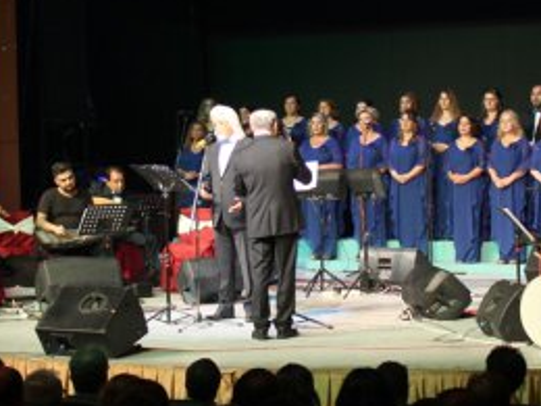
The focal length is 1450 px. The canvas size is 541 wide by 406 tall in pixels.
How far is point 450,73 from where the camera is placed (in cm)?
1660

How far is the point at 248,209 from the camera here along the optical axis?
9.56m

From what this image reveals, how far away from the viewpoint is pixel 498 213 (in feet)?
46.4

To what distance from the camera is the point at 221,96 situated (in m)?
18.3

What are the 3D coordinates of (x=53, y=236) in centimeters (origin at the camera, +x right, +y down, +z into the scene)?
(-169, 26, 1140)

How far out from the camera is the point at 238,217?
10124 mm

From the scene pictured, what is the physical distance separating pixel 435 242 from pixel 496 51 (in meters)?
2.65

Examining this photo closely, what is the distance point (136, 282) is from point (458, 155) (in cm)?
377

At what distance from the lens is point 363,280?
40.4ft

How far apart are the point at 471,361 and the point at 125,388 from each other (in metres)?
3.82

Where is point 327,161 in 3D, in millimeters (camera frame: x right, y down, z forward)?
(588, -426, 14889)

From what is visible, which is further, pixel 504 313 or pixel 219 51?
pixel 219 51

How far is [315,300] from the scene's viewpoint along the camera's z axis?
1195cm

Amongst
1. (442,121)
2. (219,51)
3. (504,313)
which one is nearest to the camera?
(504,313)

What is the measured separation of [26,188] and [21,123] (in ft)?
2.25

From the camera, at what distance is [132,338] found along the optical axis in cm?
918

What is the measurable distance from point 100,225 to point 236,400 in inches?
230

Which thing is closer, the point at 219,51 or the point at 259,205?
the point at 259,205

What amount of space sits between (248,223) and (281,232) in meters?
0.24

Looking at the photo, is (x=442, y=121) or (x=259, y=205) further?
(x=442, y=121)

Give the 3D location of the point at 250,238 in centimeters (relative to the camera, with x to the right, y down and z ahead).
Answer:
(-13, 23, 954)

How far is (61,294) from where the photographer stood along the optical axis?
931cm

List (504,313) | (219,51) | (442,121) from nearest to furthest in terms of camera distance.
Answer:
1. (504,313)
2. (442,121)
3. (219,51)
